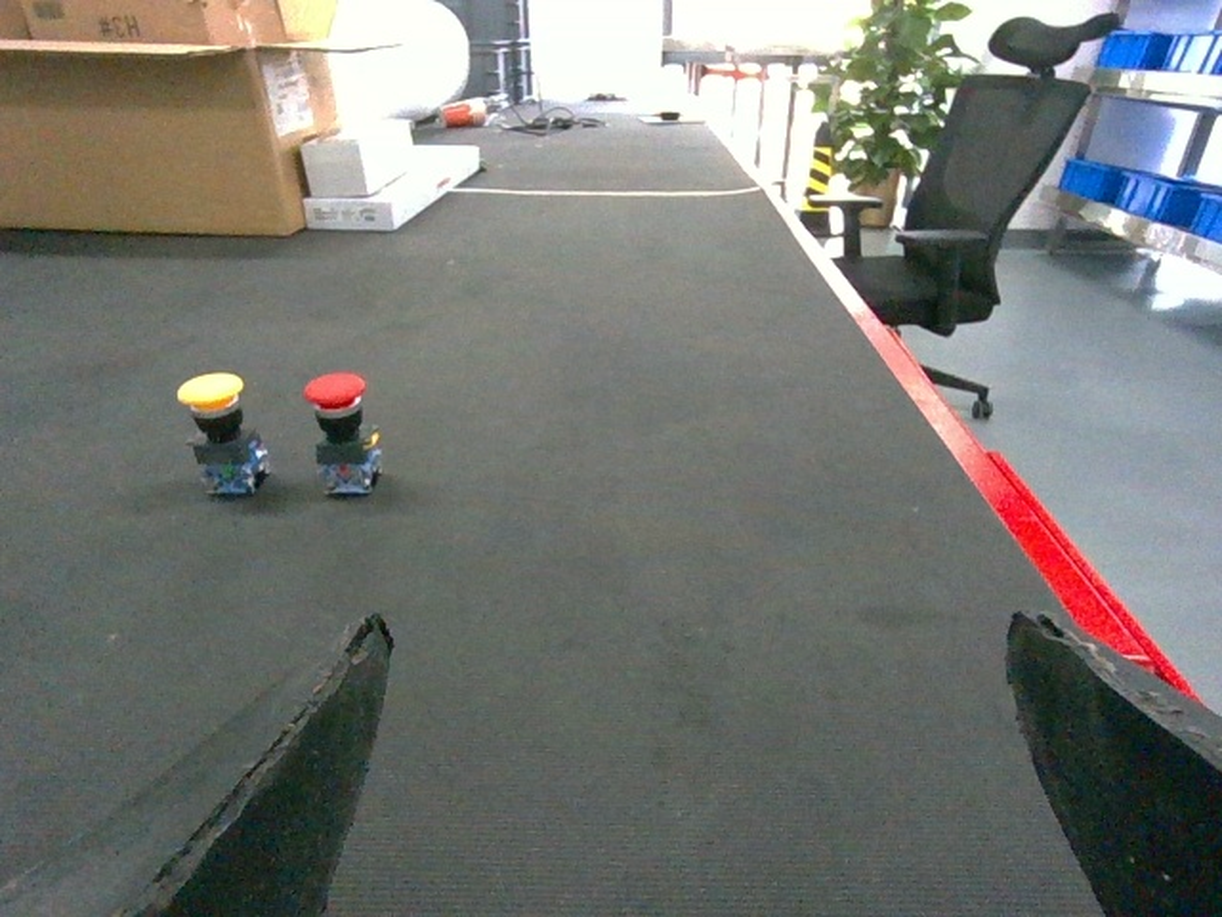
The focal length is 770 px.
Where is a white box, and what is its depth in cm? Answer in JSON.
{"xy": [350, 163], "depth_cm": 111.9}
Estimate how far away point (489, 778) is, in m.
0.34
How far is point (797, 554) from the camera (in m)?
0.48
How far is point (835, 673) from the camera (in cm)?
39.1
